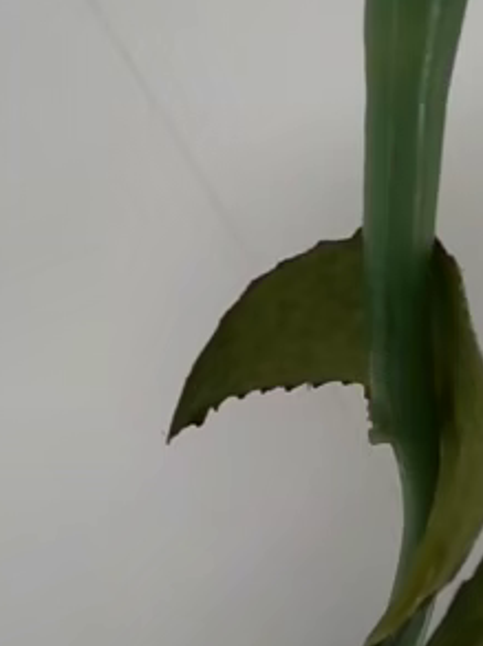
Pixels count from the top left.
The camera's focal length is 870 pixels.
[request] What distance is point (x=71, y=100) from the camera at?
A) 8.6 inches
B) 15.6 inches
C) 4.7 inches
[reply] A
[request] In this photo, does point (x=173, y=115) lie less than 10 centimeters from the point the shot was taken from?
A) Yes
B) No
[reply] B
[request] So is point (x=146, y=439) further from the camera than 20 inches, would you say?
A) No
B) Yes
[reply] A
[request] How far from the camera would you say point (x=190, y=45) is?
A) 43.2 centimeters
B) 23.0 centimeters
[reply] B
